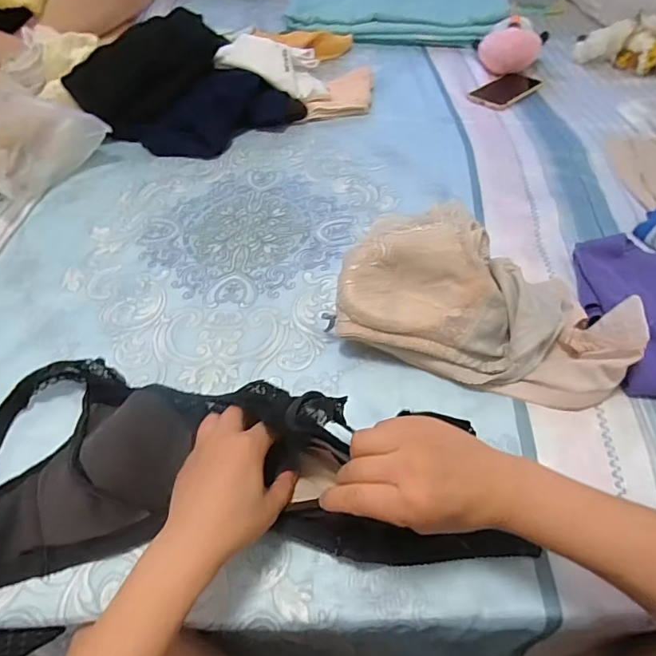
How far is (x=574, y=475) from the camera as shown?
0.416 meters

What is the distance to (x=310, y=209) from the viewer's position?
649mm

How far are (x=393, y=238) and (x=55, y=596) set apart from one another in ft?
1.395

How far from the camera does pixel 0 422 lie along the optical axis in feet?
1.423

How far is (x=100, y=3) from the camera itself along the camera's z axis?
0.988 meters

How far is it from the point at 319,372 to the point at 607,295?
323 millimetres

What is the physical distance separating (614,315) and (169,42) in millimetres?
756

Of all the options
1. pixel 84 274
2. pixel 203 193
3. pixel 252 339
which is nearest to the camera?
pixel 252 339

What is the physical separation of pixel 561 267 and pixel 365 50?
2.277 ft

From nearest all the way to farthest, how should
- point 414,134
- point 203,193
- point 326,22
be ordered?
1. point 203,193
2. point 414,134
3. point 326,22

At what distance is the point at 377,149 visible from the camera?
28.83 inches

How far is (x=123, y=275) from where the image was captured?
1.884 feet

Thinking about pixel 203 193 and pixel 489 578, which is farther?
pixel 203 193

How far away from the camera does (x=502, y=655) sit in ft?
1.394

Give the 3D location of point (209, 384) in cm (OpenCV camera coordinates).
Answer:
(-12.1, 5.7, 47.6)

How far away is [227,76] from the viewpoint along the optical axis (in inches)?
30.27

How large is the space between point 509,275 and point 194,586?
1.256 ft

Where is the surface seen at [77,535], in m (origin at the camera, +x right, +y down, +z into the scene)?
(-0.200, 0.165, 0.374)

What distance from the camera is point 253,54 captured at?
77.5 cm

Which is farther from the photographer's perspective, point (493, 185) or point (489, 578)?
point (493, 185)

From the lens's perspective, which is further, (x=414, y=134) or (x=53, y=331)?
(x=414, y=134)

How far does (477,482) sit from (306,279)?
0.331 metres

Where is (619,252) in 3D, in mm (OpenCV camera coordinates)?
(340, -88, 534)
